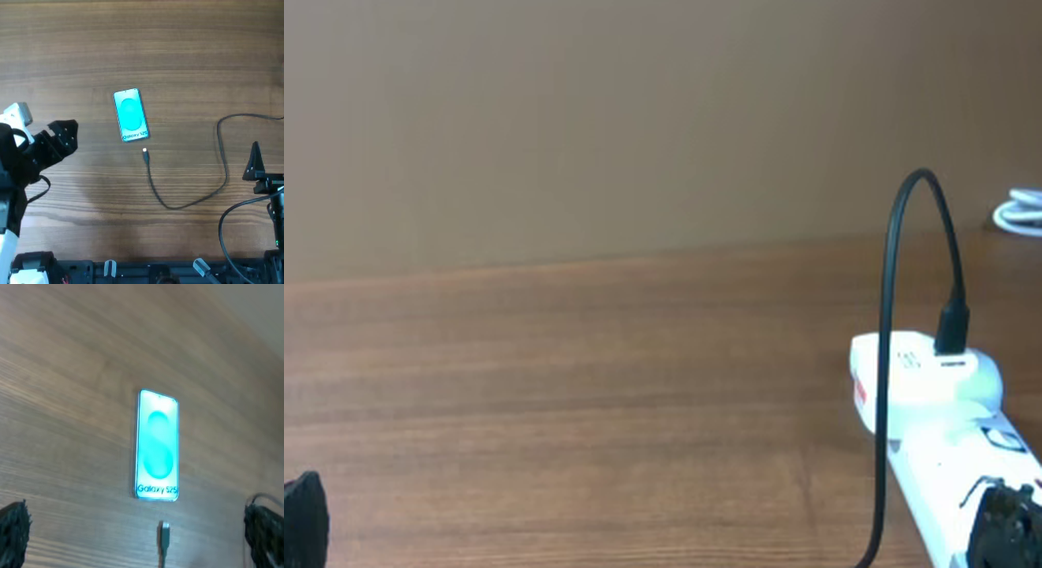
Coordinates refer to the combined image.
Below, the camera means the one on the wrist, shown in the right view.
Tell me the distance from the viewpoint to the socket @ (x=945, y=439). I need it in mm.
Maybe 337 mm.
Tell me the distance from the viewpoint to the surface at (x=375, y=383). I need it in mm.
Maybe 472 mm.
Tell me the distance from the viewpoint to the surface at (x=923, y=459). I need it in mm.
Maybe 328 mm.
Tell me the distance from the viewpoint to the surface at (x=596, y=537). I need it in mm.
Maybe 332 mm.
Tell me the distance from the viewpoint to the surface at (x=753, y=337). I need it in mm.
Maybe 489 mm.
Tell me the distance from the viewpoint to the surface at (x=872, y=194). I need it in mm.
Maybe 618 mm.
